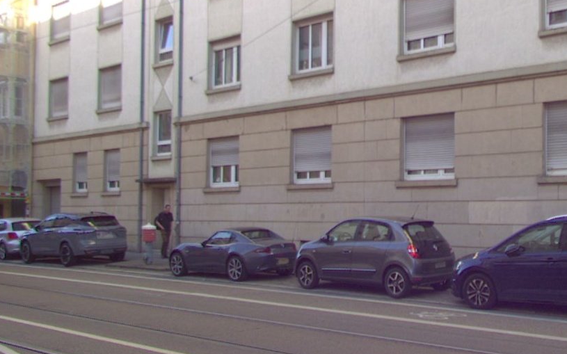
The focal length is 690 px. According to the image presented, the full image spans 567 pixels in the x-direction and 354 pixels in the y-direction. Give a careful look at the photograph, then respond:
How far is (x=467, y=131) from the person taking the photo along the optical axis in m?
16.4

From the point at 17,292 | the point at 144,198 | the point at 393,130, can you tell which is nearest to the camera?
the point at 17,292

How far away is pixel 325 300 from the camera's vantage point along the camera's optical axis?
515 inches

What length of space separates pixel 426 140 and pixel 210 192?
8.69m

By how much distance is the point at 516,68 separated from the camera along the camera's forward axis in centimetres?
1546

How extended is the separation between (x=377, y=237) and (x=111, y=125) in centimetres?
1738

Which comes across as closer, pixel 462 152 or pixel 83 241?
pixel 462 152

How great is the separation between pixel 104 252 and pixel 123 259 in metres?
1.30

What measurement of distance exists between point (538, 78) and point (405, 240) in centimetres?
514

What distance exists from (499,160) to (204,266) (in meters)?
7.63

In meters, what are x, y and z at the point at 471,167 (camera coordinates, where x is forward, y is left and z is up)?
(16.32, -4.54, 0.23)

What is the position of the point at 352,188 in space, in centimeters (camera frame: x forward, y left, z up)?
(1914, -192, -31)

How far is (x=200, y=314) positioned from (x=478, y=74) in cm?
909

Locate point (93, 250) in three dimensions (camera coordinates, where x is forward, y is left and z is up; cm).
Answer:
(2243, 569, -221)

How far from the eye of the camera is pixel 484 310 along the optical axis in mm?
11391

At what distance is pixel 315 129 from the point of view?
67.4 ft

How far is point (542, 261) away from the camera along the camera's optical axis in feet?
34.9

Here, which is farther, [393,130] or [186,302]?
[393,130]

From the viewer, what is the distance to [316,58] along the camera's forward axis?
20.9 meters

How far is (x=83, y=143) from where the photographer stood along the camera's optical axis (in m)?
30.3

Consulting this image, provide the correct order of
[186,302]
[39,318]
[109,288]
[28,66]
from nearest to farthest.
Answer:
1. [39,318]
2. [186,302]
3. [109,288]
4. [28,66]

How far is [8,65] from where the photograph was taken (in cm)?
3366

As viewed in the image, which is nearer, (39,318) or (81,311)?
(39,318)
